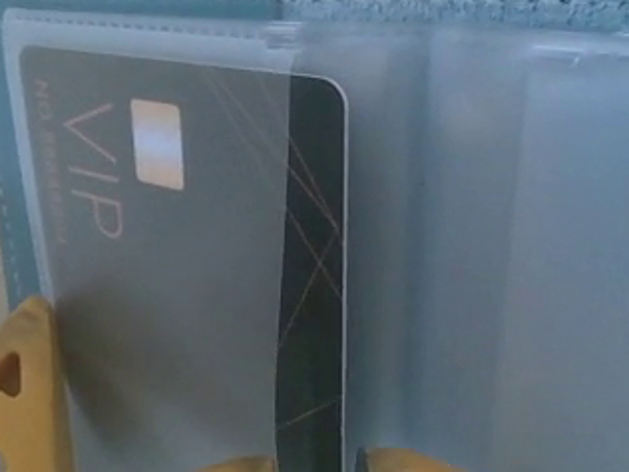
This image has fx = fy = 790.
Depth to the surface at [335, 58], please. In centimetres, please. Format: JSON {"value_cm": 8.7}
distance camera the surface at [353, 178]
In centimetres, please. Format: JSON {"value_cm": 9.0}
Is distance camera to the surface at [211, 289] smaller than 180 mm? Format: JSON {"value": true}
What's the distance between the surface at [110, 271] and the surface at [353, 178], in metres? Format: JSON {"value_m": 0.042}
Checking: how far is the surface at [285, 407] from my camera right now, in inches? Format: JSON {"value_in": 4.1}
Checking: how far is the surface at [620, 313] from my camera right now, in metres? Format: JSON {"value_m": 0.086}
